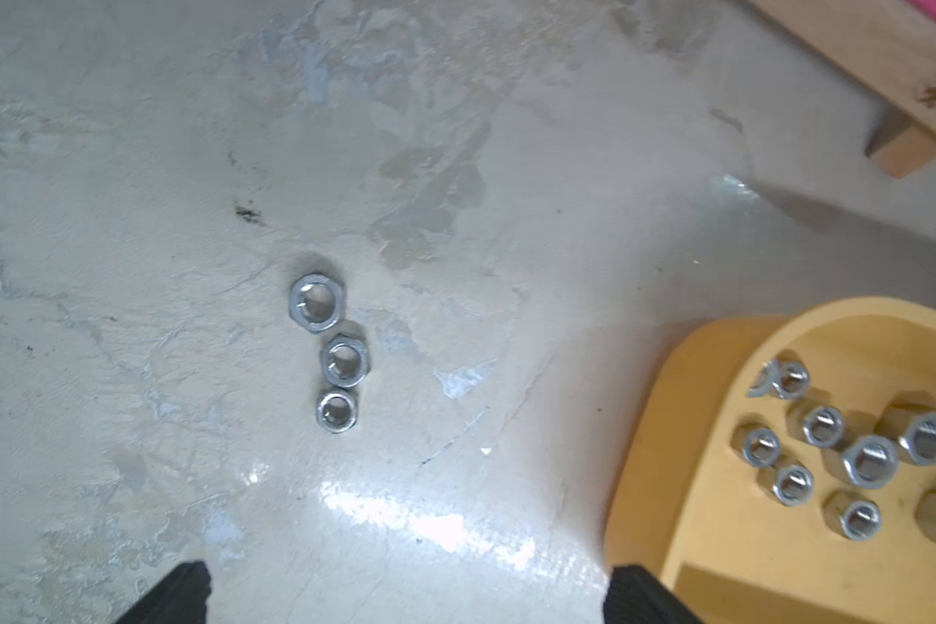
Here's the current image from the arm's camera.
What is the forward (approach-axis) distance from the jaw tips to the hex nut @ (852, 514)?
3.7 inches.
sideways offset the hex nut @ (852, 514) vs gripper
Right 8.3 inches.
